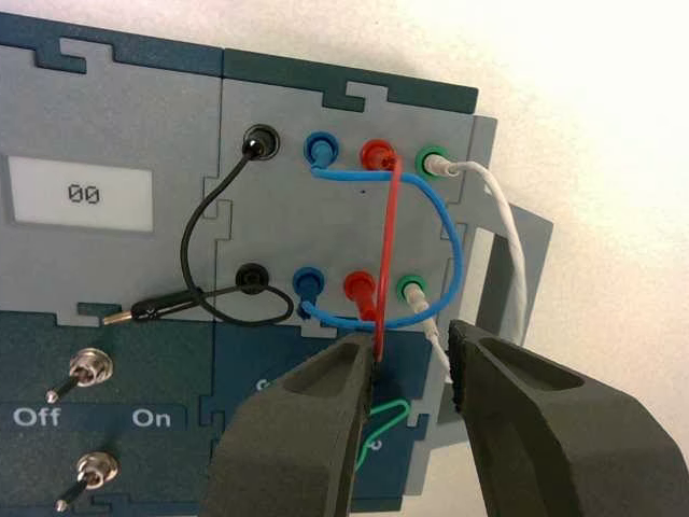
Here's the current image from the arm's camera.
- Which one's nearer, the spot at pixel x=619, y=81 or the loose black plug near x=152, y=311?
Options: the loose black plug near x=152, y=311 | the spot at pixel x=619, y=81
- the loose black plug near x=152, y=311
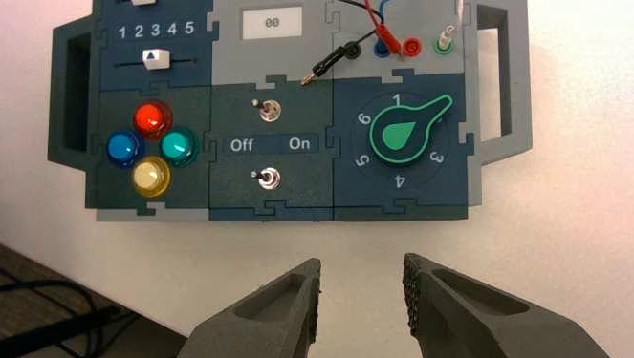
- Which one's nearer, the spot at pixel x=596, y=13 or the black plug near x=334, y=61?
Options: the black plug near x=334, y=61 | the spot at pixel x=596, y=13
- the black plug near x=334, y=61
